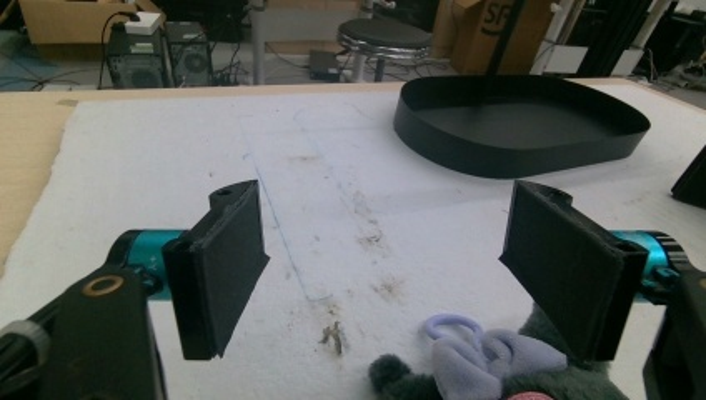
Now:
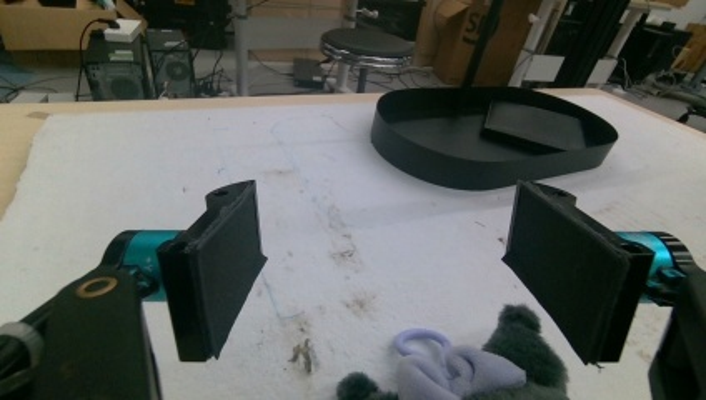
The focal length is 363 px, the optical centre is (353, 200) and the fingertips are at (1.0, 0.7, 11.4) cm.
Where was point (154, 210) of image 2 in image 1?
[182, 194]
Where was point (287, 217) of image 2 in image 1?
[313, 202]
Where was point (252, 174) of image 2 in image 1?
[276, 160]
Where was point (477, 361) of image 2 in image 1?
[516, 344]
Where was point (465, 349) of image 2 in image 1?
[501, 332]
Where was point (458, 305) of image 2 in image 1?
[487, 292]
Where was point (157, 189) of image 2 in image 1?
[184, 173]
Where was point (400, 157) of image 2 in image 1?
[425, 145]
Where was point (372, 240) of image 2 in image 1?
[398, 226]
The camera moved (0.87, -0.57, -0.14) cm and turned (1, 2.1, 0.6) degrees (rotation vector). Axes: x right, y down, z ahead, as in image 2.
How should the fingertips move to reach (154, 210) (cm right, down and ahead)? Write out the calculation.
Match in image 1: (182, 194)
Lens distortion: small, but the parallax is too slight for a reliable depth
Depth by eye ≈ 23.7 cm
Right of the camera = (x − centre x) × depth ÷ focal length = (154 − 353) × 23.7 ÷ 363 = -13.0 cm
Down from the camera = (y − centre y) × depth ÷ focal length = (210 − 200) × 23.7 ÷ 363 = 0.7 cm
Offset = (right, down, depth) − fingertips = (-13.0, 0.7, 23.7) − (1.0, 0.7, 11.4) = (-14.0, 0.0, 12.3) cm
If I closed now, would that point be between the fingertips? no
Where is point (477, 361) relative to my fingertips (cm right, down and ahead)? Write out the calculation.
Match in image 1: (516, 344)
Lens distortion: small
Corrected for the turn = (516, 344) rotated by (-1, -2.1, -0.6) degrees = (503, 347)
Shift in x = 503 − 477 = 26 px
Pixels from centre = 503 − 353 = 150 px
Depth = (focal length × move right − pixels from centre × move ahead) ÷ shift = (363 × 0.87 − 150 × (-0.14)) ÷ 26 = (315.81 − (-21)) ÷ 26 = 336.81 ÷ 26 = 13.0 cm
Right of the camera = (x − centre x) × depth ÷ focal length = (477 − 353) × 13.0 ÷ 363 = 4.4 cm
Down from the camera = (y − centre y) × depth ÷ focal length = (361 − 200) × 13.0 ÷ 363 = 5.8 cm
Offset = (right, down, depth) − fingertips = (4.4, 5.8, 13.0) − (1.0, 0.7, 11.4) = (3.4, 5.1, 1.6) cm
If I closed now, would that point be between the fingertips? no
